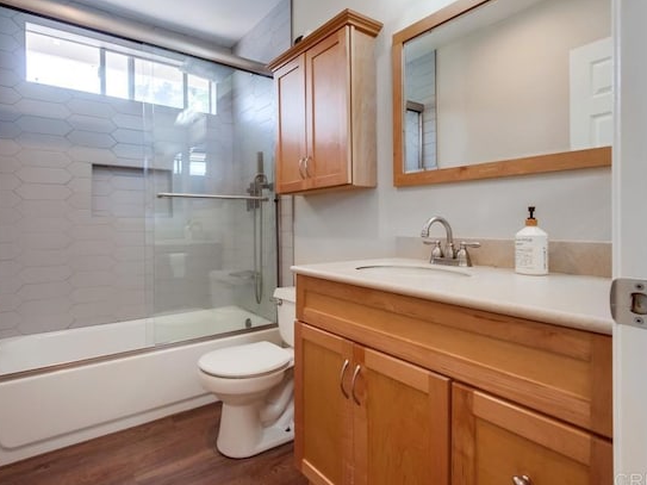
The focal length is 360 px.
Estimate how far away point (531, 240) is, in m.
1.095
